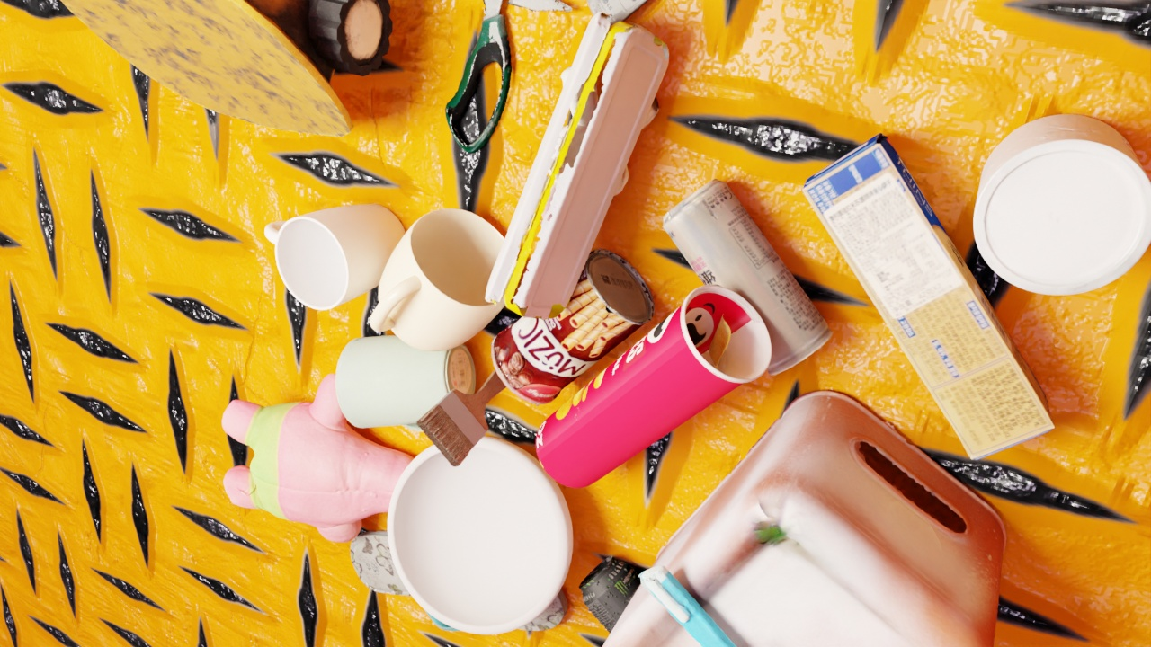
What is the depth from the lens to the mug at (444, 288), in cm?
67.5
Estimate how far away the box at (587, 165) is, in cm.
56.5
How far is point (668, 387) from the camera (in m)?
0.577
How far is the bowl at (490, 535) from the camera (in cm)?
75.4
